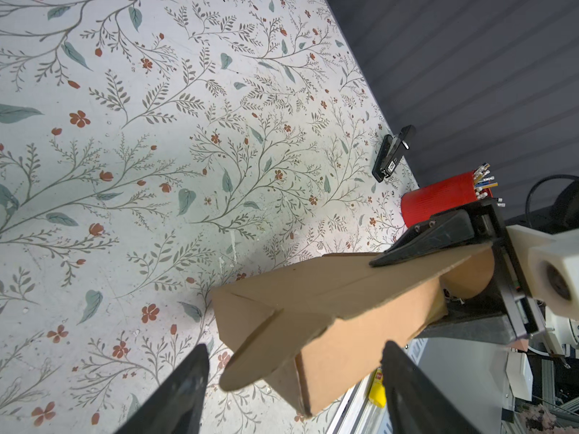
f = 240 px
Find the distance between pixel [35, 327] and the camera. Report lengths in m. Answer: 0.203 m.
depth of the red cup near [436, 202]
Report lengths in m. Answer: 0.521 m.
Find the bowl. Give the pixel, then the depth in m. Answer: There isn't a bowl in this view.
